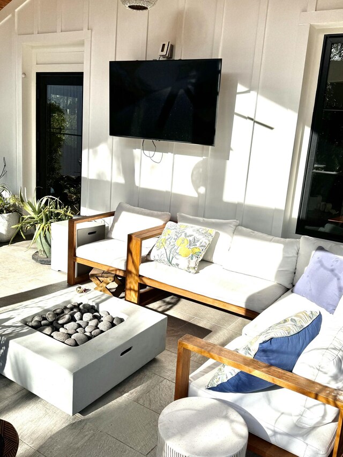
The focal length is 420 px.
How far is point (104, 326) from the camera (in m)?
2.863
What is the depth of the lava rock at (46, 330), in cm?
275.6
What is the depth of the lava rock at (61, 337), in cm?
269.1
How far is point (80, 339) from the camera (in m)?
2.686
